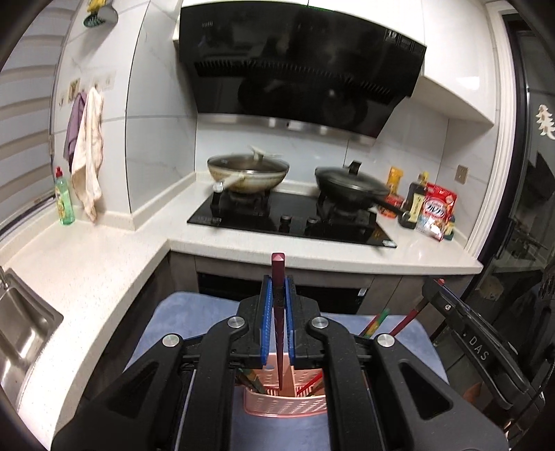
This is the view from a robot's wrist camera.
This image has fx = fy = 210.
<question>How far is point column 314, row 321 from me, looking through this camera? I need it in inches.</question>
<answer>3.2</answer>
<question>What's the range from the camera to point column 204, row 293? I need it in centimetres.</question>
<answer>69.6</answer>
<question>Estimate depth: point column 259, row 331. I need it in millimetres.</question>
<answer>79</answer>
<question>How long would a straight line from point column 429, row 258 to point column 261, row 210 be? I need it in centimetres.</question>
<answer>70.4</answer>
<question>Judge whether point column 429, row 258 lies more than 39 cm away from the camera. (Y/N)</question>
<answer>Y</answer>
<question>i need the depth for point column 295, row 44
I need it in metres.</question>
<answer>0.528</answer>
